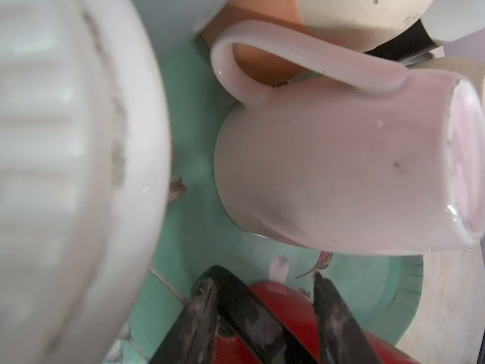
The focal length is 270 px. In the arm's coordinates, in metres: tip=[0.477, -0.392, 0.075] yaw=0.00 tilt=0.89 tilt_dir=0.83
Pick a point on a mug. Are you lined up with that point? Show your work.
Mug: at (353, 154)
Spot straight below the gripper: (193, 266)
Error right in the image ≈ 0.023 m
Error up in the image ≈ 0.047 m
Image right, in the arm's axes = (cos(yaw), sin(yaw)) = (cos(0.00), sin(0.00)) = (1.000, 0.000)
Image up, in the arm's axes = (-sin(yaw), cos(yaw)) = (0.000, 1.000)
Move = error right × image right + error up × image up = 0.023 × (1.000, 0.000) + 0.047 × (0.000, 1.000) = (0.023, 0.047) m
Target = tip + move = (0.477, -0.392) + (0.023, 0.047) = (0.500, -0.345) m
Length of the move = √(0.023² + 0.047²) = 0.052 m
Lined up (within 0.02 m)? 0.052 ≥ 0.02, so no
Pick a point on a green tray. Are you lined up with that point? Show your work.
Green tray: at (202, 240)
Spot straight below the gripper: (193, 266)
Error right in the image ≈ 0.005 m
Error up in the image ≈ 0.011 m
Image right, in the arm's axes = (cos(yaw), sin(yaw)) = (cos(0.00), sin(0.00)) = (1.000, 0.000)
Image up, in the arm's axes = (-sin(yaw), cos(yaw)) = (0.000, 1.000)
Move = error right × image right + error up × image up = 0.005 × (1.000, 0.000) + 0.011 × (0.000, 1.000) = (0.005, 0.011) m
Target = tip + move = (0.477, -0.392) + (0.005, 0.011) = (0.482, -0.381) m
Length of the move = √(0.005² + 0.011²) = 0.012 m
Lined up (within 0.02 m)? 0.012 < 0.02, so yes
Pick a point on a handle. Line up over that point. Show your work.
Handle: at (372, 75)
Spot straight below the gripper: (193, 266)
Error right in the image ≈ 0.024 m
Error up in the image ≈ 0.072 m
Image right, in the arm's axes = (cos(yaw), sin(yaw)) = (cos(0.00), sin(0.00)) = (1.000, 0.000)
Image up, in the arm's axes = (-sin(yaw), cos(yaw)) = (0.000, 1.000)
Move = error right × image right + error up × image up = 0.024 × (1.000, 0.000) + 0.072 × (0.000, 1.000) = (0.024, 0.072) m
Target = tip + move = (0.477, -0.392) + (0.024, 0.072) = (0.501, -0.320) m
Length of the move = √(0.024² + 0.072²) = 0.076 m
Lined up to begin with (within 0.02 m)? 0.076 ≥ 0.02, so no
